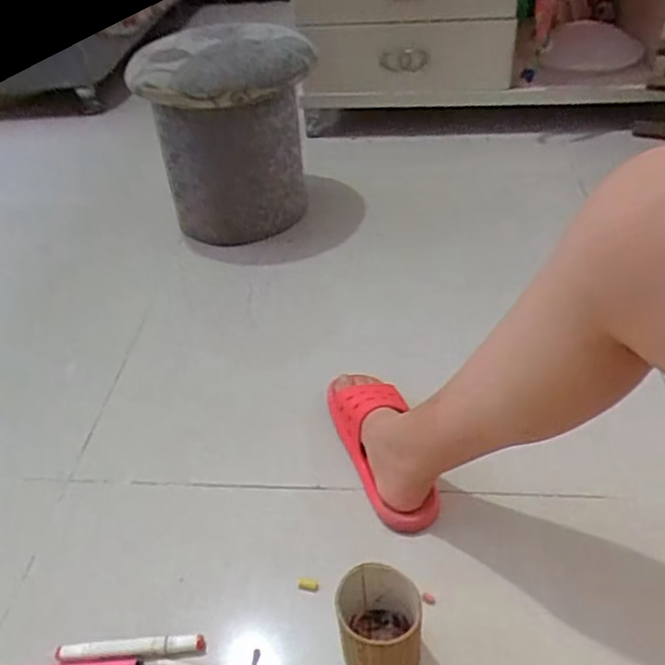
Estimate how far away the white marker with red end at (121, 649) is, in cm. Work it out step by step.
Edges: (55, 658), (206, 644)
Actual span ≈ 15.6 cm
Apparent span = √((206 − 55)² + (658 − 644)²) = 152 px
Focal length ≈ 630 px
Depth = focal length × actual span ÷ apparent span = 630 × 15.6 ÷ 152 = 64.7 cm
